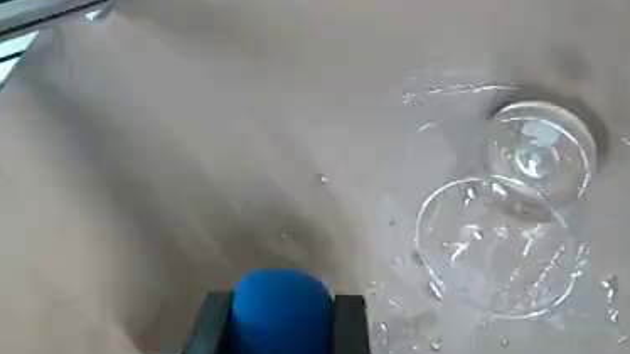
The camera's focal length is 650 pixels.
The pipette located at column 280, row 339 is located 2.5 cm from the end effector's fingertips.
